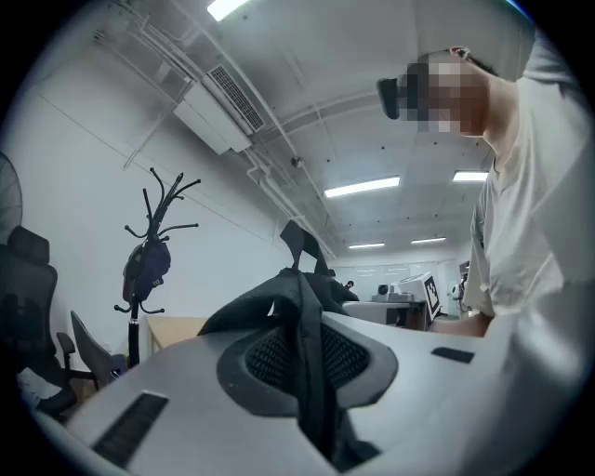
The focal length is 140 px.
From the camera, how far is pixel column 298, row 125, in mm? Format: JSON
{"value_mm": 1809}
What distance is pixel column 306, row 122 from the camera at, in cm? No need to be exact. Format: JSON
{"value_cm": 177}
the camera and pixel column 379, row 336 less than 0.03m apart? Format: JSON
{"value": false}
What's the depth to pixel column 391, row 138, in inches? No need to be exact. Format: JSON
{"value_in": 75}
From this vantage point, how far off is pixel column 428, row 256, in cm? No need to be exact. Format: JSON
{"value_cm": 455}
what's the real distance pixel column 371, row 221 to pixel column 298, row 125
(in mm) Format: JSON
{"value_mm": 3790}
